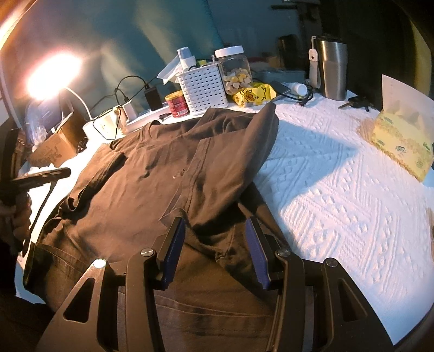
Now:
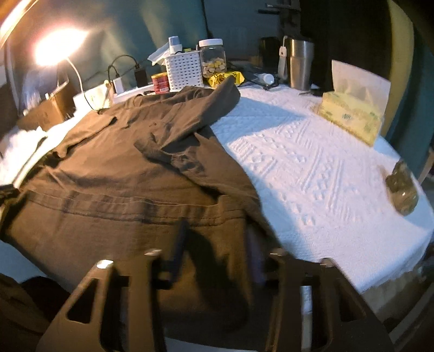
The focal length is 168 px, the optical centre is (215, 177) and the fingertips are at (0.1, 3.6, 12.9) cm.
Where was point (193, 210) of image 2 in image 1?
[253, 322]
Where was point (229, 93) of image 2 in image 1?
[271, 128]
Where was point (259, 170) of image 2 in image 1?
[322, 255]
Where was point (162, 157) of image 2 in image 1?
[203, 250]
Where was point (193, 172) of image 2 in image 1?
[245, 274]
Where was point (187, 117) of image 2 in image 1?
[221, 167]
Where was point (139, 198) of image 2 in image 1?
[184, 306]
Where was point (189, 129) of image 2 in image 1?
[230, 198]
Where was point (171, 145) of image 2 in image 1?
[209, 225]
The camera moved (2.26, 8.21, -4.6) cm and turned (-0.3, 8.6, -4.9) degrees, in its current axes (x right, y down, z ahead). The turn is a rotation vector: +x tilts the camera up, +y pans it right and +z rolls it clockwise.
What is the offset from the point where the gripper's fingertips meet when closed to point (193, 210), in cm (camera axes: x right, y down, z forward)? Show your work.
Same point in image 1: (253, 322)
Lens distortion: too large to triangulate
Estimated depth ≈ 13.6 cm
Right of the camera = (x − centre x) × depth / focal length = (193 − 215) × 13.6 / 168 = -1.8 cm
Down from the camera = (y − centre y) × depth / focal length = (210 − 177) × 13.6 / 168 = 2.7 cm
Offset = (right, down, depth) − fingertips = (-1.8, 2.7, 13.6) − (0.1, 3.6, 12.9) = (-1.9, -0.9, 0.7) cm
Between the fingers? maybe
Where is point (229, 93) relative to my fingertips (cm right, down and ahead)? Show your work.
Same point in image 1: (271, 128)
Lens distortion: too large to triangulate
Estimated depth ≈ 25.9 cm
Right of the camera ≈ 2.5 cm
Down from the camera ≈ -14.3 cm
Offset = (right, down, depth) − fingertips = (2.5, -14.3, 25.9) − (0.1, 3.6, 12.9) = (2.4, -17.9, 13.0) cm
Between the fingers? no
